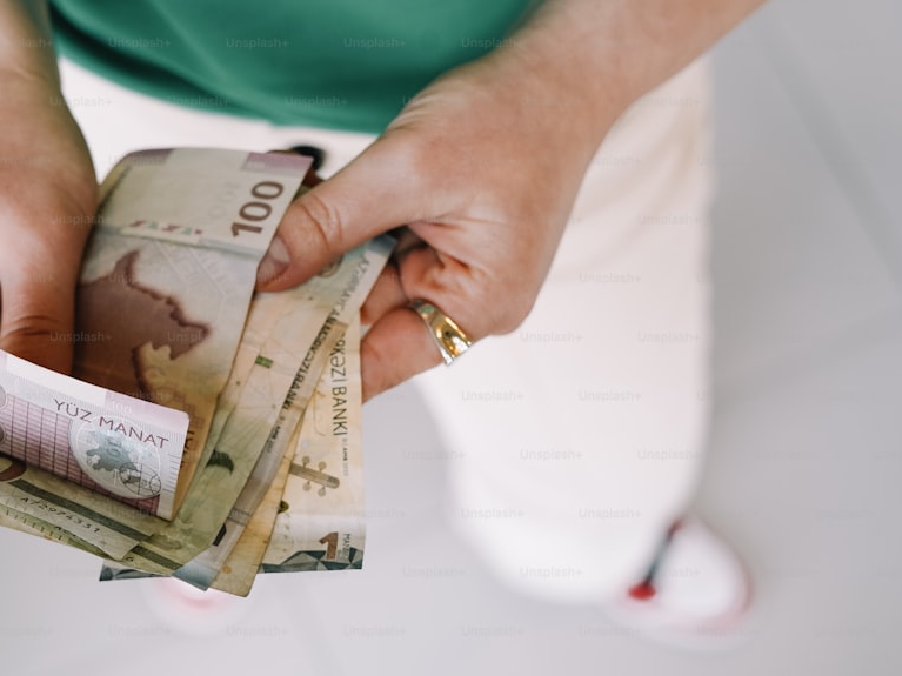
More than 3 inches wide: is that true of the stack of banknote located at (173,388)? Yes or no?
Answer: Yes
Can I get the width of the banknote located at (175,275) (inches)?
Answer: 3.1
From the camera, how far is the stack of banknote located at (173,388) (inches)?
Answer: 14.1
